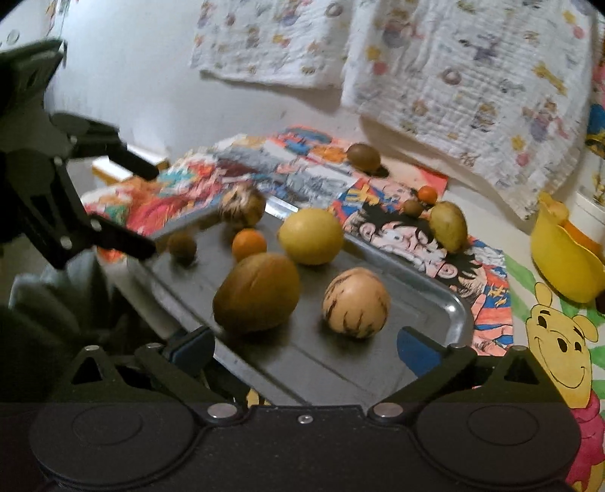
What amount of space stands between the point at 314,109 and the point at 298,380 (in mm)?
580

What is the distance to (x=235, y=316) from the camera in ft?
0.595

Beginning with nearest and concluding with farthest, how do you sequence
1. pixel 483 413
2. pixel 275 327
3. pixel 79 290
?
pixel 483 413 → pixel 275 327 → pixel 79 290

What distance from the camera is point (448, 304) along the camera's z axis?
264 mm

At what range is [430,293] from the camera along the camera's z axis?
0.273 metres

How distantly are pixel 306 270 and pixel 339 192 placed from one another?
184 millimetres

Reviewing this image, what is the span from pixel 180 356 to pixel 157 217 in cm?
27.3

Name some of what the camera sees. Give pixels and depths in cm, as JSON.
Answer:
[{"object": "striped fruit", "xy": [242, 206], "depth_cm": 28.2}]

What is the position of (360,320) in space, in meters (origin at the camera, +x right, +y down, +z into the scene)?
(0.039, 0.043, 0.199)

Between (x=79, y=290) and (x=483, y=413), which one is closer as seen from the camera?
(x=483, y=413)

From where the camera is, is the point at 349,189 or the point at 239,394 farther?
the point at 349,189

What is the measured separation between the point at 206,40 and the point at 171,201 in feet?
1.998

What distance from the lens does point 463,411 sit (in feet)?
0.157

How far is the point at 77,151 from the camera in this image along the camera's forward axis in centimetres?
15.7

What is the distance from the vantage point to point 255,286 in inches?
7.26

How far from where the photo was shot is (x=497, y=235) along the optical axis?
16.35 inches

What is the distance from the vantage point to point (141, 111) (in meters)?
0.920

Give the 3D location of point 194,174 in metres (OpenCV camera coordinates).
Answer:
(-0.166, -0.128, 0.383)
